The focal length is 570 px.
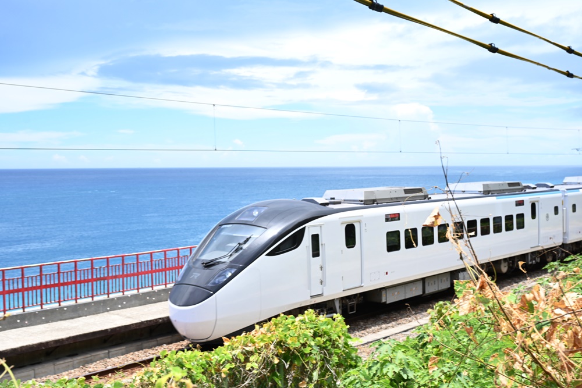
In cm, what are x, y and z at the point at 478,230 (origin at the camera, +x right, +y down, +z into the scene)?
(517, 101, 1570)

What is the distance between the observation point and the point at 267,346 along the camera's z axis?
5.05 m

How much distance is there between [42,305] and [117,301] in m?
1.85

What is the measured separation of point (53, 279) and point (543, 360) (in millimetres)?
13256

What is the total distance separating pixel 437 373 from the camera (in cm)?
383

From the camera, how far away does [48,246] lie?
2847 inches

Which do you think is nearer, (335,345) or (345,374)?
(345,374)

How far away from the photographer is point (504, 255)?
55.3 feet

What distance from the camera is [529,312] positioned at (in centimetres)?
331

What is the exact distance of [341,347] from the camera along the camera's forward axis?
18.0ft

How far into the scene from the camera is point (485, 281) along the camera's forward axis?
309cm

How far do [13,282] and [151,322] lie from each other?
3.30 metres

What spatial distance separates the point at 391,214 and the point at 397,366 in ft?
31.0

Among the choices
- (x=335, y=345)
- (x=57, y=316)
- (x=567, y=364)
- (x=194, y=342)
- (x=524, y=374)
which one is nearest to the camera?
(x=567, y=364)

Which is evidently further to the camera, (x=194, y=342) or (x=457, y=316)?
(x=194, y=342)

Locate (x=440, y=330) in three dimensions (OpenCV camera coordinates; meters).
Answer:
(1.28, 1.17, 4.89)

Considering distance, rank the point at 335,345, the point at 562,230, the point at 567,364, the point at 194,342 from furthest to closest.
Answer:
the point at 562,230 > the point at 194,342 > the point at 335,345 > the point at 567,364

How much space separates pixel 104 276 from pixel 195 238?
60703 mm

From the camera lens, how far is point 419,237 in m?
13.9

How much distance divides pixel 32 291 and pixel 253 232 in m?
5.94

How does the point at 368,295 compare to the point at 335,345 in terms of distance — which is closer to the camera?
the point at 335,345

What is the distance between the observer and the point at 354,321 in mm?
13641

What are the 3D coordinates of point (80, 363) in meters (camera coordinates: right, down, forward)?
(-4.42, 3.57, 12.00)
